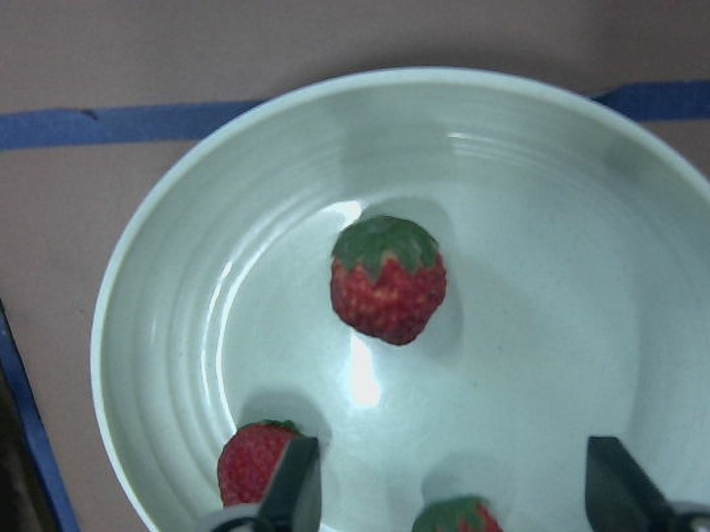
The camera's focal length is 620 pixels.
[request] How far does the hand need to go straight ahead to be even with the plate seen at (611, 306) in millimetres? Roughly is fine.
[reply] About 26 mm.
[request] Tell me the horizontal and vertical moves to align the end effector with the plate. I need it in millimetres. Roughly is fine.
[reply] 46 mm right / 37 mm up.
